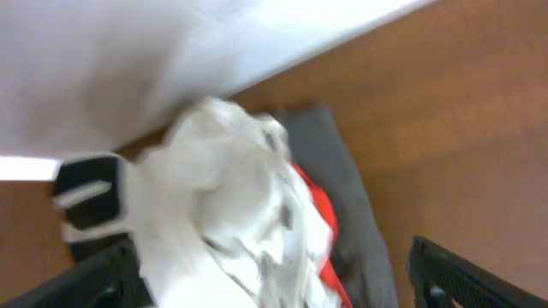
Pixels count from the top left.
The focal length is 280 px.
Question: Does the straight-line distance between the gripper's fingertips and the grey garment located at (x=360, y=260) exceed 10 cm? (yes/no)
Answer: Yes

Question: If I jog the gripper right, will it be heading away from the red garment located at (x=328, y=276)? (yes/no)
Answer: No

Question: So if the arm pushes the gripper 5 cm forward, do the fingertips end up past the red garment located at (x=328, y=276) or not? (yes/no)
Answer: No

